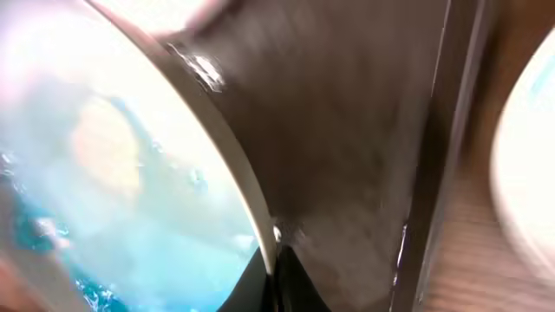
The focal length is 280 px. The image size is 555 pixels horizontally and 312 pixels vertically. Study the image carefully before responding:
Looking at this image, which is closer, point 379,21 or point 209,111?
point 209,111

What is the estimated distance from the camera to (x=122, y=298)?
0.472 ft

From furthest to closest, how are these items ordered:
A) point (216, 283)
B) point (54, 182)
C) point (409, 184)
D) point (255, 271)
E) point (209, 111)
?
1. point (409, 184)
2. point (54, 182)
3. point (216, 283)
4. point (209, 111)
5. point (255, 271)

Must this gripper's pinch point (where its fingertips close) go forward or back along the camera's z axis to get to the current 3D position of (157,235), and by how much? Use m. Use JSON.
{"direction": "forward", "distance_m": 0.036}

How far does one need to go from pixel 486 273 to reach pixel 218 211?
6.38 inches

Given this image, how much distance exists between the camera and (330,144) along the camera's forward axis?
7.04 inches

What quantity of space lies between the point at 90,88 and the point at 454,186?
0.626 ft

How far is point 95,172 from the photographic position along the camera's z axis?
0.134 meters

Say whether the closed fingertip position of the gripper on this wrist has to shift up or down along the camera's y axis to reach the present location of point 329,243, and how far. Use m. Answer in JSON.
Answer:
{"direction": "down", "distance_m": 0.026}

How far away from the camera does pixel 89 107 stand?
0.121m

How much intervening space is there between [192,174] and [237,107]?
0.094 m

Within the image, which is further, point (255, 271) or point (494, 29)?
point (494, 29)

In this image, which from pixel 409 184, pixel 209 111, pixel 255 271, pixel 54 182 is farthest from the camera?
pixel 409 184

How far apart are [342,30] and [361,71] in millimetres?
26

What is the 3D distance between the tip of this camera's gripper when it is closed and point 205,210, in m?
0.036

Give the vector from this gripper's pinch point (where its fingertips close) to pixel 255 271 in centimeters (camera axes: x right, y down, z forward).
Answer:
(-0.5, -0.5, -2.2)

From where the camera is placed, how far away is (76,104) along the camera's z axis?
4.86 inches

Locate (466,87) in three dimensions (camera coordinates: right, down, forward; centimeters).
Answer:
(10.1, -3.6, 14.8)

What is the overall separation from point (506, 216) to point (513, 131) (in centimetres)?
5.0

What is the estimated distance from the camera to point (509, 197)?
0.149 meters

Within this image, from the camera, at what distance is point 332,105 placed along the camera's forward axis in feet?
0.570

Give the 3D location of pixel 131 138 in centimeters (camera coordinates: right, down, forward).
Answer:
(-6.1, -0.7, 11.8)

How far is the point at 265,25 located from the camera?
0.178 meters

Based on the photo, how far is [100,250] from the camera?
0.146 meters

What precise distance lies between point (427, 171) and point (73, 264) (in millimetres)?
207

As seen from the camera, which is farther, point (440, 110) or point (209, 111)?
point (440, 110)

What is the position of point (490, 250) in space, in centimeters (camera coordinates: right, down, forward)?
(12.4, 5.5, 16.0)
